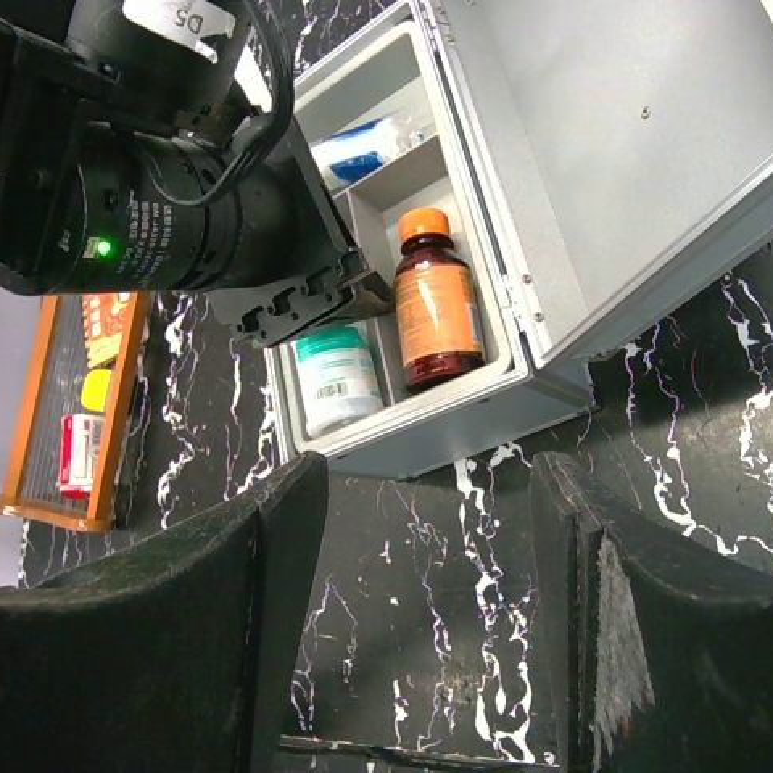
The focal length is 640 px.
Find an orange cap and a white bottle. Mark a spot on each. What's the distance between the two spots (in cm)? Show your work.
Orange cap: pixel (419, 221), depth ≈ 34.2 cm
White bottle: pixel (340, 390), depth ≈ 34.2 cm
Difference across the image ≈ 10.1 cm
Depth difference = 34.2 - 34.2 = 0.0 cm
Distance = √(difference across the image² + depth difference²) = √(10.1² + 0.0²) = 10.1 cm
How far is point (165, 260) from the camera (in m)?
0.213
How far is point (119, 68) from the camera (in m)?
0.176
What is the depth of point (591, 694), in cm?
8.9
